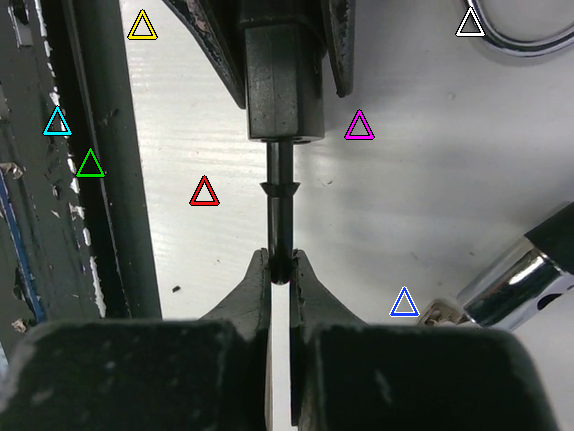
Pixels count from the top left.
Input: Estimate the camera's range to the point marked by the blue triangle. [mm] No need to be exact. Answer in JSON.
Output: {"answer_mm": 177}
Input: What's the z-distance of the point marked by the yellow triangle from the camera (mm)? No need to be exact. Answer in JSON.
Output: {"answer_mm": 164}
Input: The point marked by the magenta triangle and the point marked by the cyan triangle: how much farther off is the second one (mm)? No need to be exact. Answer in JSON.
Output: {"answer_mm": 42}
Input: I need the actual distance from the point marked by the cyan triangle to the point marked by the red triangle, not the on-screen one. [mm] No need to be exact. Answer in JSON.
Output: {"answer_mm": 95}
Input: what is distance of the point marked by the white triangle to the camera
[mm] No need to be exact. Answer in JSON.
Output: {"answer_mm": 128}
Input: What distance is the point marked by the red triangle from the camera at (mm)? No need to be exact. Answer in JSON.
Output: {"answer_mm": 187}
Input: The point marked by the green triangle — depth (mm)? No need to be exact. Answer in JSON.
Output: {"answer_mm": 214}
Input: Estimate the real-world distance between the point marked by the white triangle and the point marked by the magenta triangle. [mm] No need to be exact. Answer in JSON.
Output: {"answer_mm": 54}
